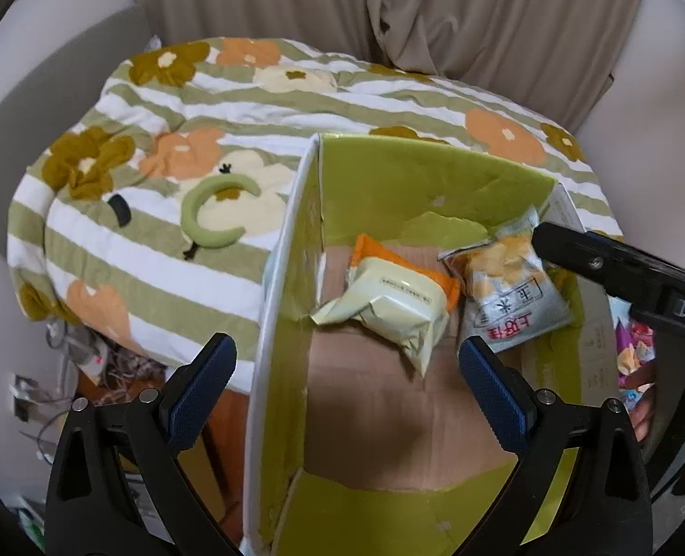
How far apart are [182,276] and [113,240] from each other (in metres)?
0.232

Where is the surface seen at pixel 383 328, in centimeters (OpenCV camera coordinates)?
(3.5, 4.3, 23.8)

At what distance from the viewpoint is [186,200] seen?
22.38 inches

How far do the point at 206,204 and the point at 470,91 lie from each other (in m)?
1.093

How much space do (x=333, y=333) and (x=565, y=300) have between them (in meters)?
0.237

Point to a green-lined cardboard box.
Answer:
(299, 235)

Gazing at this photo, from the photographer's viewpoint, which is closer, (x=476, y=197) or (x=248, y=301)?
(x=476, y=197)

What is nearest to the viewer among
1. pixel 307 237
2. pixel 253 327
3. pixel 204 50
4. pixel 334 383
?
pixel 307 237

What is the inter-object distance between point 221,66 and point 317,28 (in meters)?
0.448

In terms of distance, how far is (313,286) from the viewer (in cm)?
26.1

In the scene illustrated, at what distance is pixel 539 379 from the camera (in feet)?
0.755

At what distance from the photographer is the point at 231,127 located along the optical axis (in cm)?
66.5

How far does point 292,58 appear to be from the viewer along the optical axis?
83.0 cm

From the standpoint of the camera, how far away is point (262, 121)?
67.2 centimetres

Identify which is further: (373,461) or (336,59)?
(336,59)

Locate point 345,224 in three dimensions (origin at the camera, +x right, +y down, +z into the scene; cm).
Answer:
(0.3, -5.7, 29.5)

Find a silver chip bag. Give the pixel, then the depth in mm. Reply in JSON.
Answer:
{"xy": [509, 290], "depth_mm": 235}

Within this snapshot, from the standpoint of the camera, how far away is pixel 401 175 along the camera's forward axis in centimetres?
25.0

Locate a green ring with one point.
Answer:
[212, 213]

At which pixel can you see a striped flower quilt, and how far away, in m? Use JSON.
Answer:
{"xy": [166, 208], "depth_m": 0.562}

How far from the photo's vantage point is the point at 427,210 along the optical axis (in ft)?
0.953
